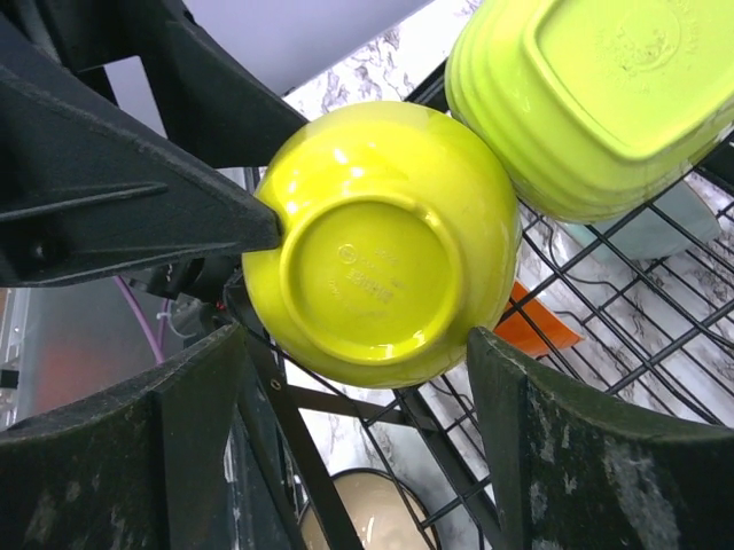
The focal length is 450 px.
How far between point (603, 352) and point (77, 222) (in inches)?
13.86

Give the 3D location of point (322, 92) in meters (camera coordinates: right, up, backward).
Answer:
(-0.064, 0.248, -0.596)

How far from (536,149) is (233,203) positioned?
9.6 cm

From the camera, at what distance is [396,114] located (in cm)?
14.4

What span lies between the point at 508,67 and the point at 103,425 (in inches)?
5.57

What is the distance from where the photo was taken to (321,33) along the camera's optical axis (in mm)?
603

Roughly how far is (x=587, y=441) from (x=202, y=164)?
0.120m

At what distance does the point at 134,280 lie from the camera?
452 mm

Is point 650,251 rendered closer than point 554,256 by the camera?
Yes

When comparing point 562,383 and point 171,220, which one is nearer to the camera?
point 562,383

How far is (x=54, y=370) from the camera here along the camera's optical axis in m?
0.693

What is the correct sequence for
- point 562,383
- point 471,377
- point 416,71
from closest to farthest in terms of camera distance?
point 562,383 → point 471,377 → point 416,71

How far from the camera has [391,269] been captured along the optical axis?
136 mm

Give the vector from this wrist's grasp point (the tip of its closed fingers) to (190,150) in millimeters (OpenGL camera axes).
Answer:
(-79, 80, -62)

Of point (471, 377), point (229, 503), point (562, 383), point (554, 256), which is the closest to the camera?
point (562, 383)

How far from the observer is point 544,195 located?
15.5 centimetres

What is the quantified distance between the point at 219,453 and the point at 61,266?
7.6 centimetres

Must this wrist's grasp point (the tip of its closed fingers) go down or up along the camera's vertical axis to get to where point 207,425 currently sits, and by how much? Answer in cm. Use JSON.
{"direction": "down", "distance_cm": 1.9}

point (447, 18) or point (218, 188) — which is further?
point (447, 18)

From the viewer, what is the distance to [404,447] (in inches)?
15.73

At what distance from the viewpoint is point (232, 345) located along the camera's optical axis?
0.451 feet

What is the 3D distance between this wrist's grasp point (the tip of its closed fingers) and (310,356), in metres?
0.016

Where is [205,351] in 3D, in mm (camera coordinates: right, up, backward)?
(-44, -19, -119)

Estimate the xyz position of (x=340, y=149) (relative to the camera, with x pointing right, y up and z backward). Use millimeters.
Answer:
(-9, 39, -137)

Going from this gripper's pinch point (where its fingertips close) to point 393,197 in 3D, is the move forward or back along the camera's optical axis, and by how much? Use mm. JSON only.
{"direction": "back", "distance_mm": 23}

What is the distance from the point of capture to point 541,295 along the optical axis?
1.255 ft

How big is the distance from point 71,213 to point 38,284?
0.079 feet
